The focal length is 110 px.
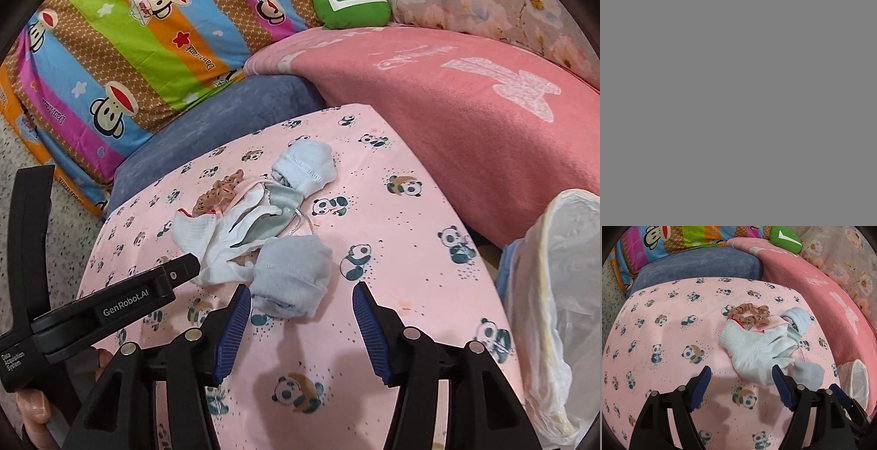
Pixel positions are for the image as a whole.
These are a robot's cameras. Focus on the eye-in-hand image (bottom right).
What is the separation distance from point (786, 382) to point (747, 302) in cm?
19.0

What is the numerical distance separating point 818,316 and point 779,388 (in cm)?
39.0

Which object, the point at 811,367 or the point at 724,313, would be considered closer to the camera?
the point at 811,367

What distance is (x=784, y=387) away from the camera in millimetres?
79

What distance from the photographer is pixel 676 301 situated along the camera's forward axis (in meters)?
0.201

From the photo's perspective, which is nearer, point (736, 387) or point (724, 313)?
point (736, 387)

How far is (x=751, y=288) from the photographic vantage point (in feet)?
0.863

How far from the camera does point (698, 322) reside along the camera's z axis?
18.1cm

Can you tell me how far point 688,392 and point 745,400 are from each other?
8.9 cm

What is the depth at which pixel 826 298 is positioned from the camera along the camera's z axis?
0.925 feet

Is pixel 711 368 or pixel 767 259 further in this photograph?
pixel 767 259

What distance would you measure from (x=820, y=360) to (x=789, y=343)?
0.108m

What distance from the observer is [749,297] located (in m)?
0.239

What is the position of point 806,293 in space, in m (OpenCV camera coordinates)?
(0.261, -0.182, 0.343)

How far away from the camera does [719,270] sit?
1.332 ft

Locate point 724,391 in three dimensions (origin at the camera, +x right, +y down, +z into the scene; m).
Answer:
(-0.025, 0.073, 0.132)

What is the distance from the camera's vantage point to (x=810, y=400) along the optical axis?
0.181 ft

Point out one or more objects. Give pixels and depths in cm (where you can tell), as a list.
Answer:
- white glove [748,350]: 14.2 cm
- blue cushion [698,266]: 34.4 cm
- white-lined trash bin [855,384]
- pink panda-print table [670,332]: 16.1 cm
- brown scrunchie [749,314]
